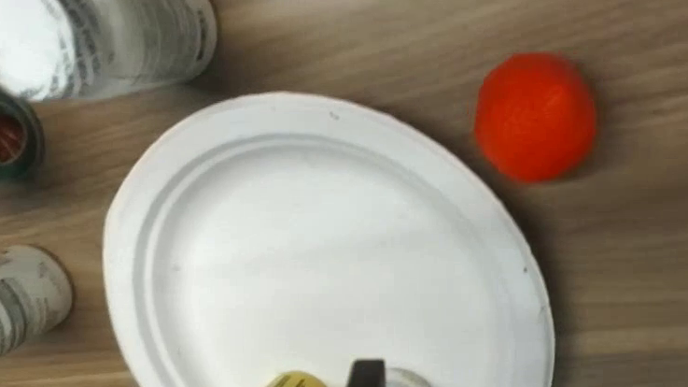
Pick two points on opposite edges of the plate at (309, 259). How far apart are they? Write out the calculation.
Actual span ~ 21.2 cm
Opposite edges: (102, 245), (554, 325)
Span in the image = sqrt((554 - 102)**2 + (325 - 245)**2) = 459 px
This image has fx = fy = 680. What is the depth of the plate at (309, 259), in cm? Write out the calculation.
Depth = focal length * actual span / span in the image = 680 * 21.2 / 459 = 31.4 cm
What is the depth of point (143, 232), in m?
0.316
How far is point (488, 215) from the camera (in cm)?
27.3
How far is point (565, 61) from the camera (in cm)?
24.1
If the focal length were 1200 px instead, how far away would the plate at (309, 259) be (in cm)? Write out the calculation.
Depth = focal length * actual span / span in the image = 1200 * 21.2 / 459 = 55.4 cm
